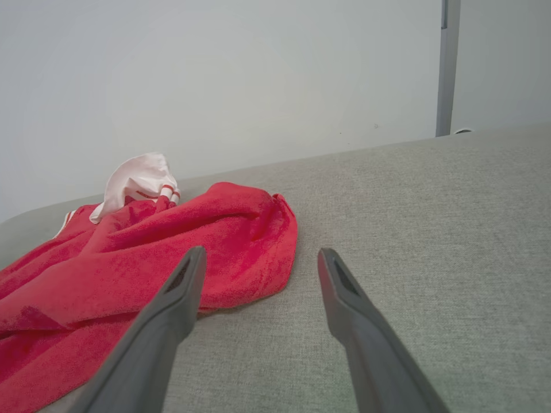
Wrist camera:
Seen from the camera, the bunched red hem at (x=247, y=230) lies at a depth of 9 inches.
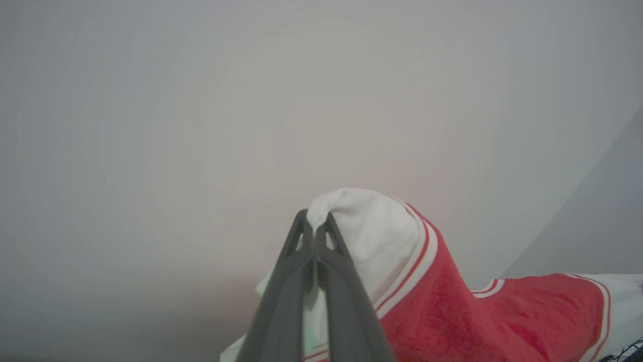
Seen from the camera, the surface at (x=262, y=171) lies at a depth of 11 inches.
